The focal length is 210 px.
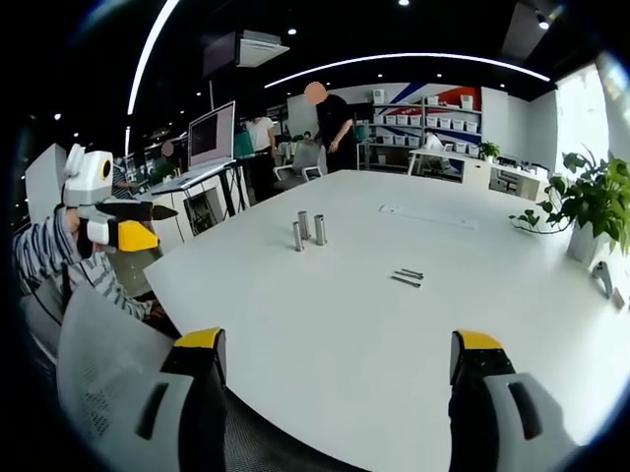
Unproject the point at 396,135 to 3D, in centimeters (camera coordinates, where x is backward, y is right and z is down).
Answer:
(-476.4, 179.0, -277.2)

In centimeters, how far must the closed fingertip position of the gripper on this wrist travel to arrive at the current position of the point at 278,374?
13.3

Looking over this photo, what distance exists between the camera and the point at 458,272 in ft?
1.084

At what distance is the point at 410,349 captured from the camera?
21.6 centimetres

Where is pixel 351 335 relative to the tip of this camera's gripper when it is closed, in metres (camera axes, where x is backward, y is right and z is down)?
(-0.121, 0.027, 0.060)

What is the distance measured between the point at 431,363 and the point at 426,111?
5.644 meters

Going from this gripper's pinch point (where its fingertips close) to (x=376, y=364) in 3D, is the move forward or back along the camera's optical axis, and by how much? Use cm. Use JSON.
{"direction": "forward", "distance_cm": 8.0}

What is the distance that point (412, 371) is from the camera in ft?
0.621

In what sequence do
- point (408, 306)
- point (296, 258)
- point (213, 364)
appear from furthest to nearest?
point (296, 258) → point (408, 306) → point (213, 364)

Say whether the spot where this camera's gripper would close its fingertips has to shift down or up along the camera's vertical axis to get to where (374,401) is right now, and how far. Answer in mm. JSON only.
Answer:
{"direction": "down", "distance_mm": 105}

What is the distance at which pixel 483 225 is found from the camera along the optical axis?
49.0 centimetres

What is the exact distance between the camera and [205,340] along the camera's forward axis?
0.112 m

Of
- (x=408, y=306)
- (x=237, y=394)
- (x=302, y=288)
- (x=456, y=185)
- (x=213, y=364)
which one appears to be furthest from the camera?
(x=456, y=185)

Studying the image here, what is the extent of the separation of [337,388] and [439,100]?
5914mm

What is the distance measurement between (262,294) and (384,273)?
21.1 cm

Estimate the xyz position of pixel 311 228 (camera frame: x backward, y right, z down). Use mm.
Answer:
(-530, -42, -31)

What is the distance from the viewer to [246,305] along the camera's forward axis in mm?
303

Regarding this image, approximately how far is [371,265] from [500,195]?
0.932 m

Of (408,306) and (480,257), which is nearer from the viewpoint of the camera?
(408,306)

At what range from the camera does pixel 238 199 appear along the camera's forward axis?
2.061 m

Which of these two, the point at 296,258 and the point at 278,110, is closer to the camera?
the point at 296,258

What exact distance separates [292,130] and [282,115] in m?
0.645

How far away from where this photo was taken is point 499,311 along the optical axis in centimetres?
23.2

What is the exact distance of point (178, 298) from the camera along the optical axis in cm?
31.0

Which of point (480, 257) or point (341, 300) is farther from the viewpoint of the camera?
point (480, 257)

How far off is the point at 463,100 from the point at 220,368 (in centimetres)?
577.8

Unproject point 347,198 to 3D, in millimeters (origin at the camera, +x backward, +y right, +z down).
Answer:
(-734, 72, -153)
